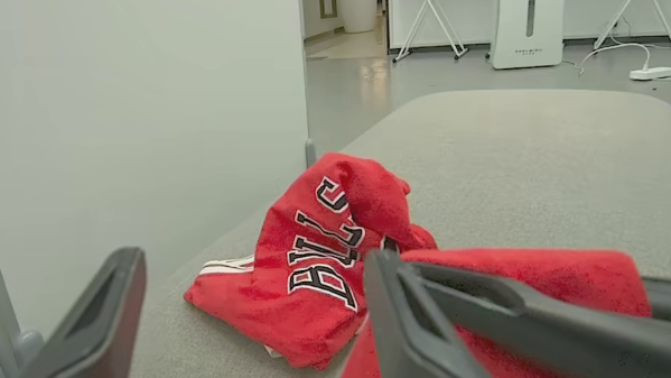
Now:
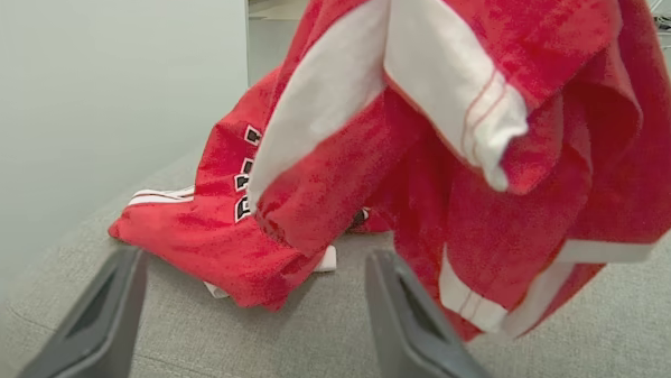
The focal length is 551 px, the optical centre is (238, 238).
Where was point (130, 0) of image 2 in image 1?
[197, 74]
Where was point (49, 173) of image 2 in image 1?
[130, 233]
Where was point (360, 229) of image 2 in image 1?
hidden
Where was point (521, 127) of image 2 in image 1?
moved
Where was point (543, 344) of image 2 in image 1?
out of view
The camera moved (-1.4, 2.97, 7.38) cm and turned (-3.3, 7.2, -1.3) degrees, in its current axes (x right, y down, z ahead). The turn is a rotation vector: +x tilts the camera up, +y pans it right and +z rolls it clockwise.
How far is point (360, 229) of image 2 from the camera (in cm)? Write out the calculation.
Match in image 1: hidden, so can't triangulate
Depth ≈ 39.3 cm
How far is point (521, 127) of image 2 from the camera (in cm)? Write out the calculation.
Match in image 1: it moved, so can't triangulate
Depth ≈ 14.5 cm
